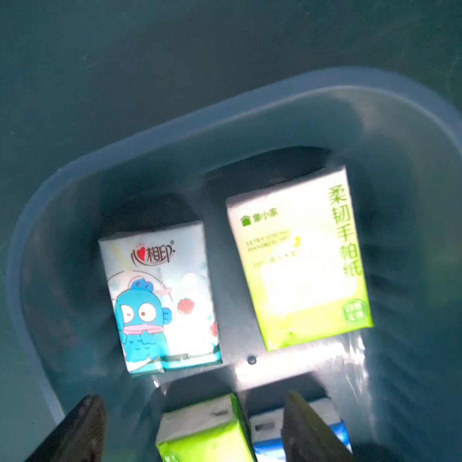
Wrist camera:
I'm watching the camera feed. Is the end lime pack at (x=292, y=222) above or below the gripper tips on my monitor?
Above.
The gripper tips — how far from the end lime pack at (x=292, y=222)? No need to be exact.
Roughly 0.08 meters.
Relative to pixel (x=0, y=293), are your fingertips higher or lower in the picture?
Lower.
